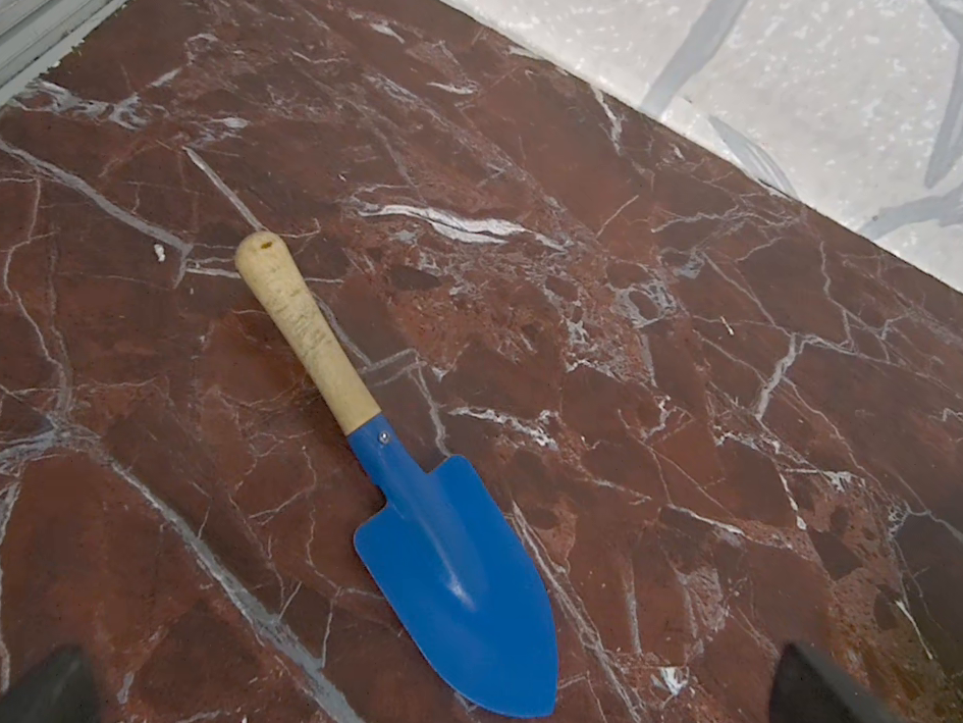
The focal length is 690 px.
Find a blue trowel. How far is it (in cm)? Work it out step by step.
Pixel: (445, 558)
Edges: (242, 243), (547, 714)
Span in pixels = sqrt((547 - 242)**2 + (714 - 243)**2) = 561 px
Real span ~ 21.1 cm
Depth = focal length * real span / span in pixels = 690 * 21.1 / 561 = 26.0 cm
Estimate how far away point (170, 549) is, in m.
0.248
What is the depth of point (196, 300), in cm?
30.4
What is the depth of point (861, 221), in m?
0.558
